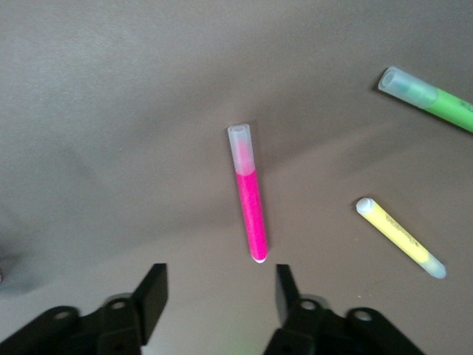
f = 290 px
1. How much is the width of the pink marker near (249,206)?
16 mm, roughly.
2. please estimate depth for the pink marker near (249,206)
Its depth is about 237 mm.
